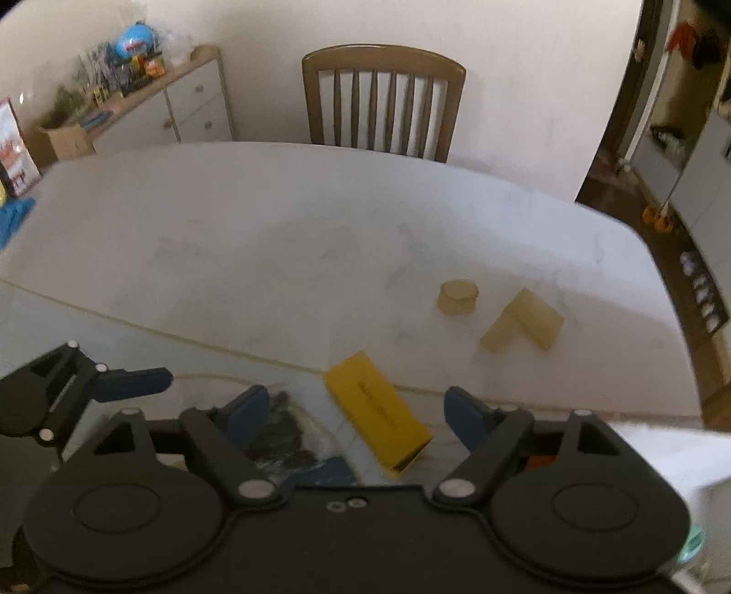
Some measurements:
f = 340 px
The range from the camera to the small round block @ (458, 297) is 0.256 metres.
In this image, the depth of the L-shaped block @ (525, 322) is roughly 0.251 metres.
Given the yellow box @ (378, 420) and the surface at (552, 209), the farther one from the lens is the surface at (552, 209).
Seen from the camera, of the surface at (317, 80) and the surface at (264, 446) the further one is the surface at (317, 80).
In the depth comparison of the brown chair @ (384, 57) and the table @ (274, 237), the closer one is the table.
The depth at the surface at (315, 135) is 0.958 metres.
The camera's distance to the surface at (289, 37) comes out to 0.766 metres.
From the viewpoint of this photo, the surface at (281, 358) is 0.243 metres away.
